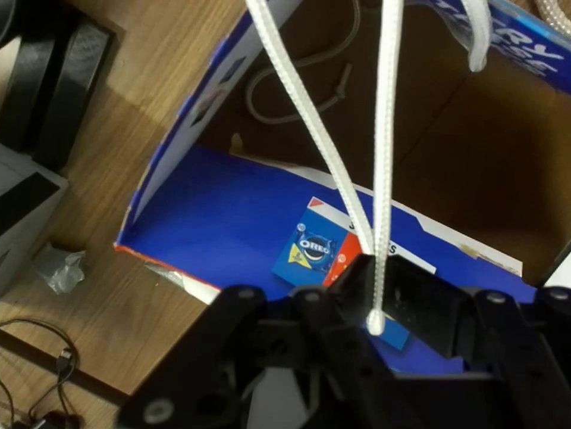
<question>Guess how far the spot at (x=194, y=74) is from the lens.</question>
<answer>about 39.1cm</answer>
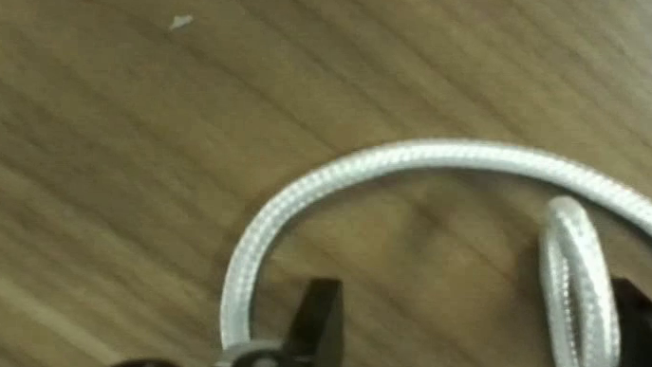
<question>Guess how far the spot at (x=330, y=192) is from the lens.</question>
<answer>about 15.3cm</answer>
